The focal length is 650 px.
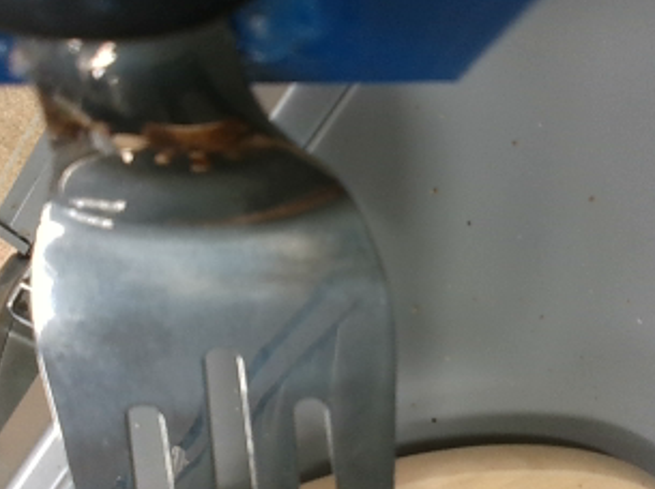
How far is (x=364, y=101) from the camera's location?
4.79 inches

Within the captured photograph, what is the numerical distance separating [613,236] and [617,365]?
33 mm

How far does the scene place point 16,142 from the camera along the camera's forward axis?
35.6 centimetres

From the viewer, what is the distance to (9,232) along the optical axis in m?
0.302

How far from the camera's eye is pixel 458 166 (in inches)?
5.05

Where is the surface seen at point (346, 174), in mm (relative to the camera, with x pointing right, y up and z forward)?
(4, 14, 127)

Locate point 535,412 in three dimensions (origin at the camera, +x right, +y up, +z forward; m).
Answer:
(0.049, -0.039, 0.154)

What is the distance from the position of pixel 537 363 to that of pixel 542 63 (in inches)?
2.63

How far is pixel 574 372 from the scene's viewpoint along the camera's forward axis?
15.1cm

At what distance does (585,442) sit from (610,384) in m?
0.017

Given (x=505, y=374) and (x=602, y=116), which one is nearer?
(x=602, y=116)

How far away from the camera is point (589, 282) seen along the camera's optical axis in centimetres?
14.1

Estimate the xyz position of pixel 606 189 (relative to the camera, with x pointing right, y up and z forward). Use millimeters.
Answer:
(56, 11, 133)

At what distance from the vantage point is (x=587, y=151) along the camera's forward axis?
12.9cm

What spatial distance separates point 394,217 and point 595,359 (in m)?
0.060

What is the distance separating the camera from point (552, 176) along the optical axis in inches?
5.15

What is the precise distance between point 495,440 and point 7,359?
0.572 feet

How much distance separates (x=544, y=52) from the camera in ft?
0.397

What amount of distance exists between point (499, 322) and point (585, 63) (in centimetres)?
5.6

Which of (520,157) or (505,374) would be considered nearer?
(520,157)
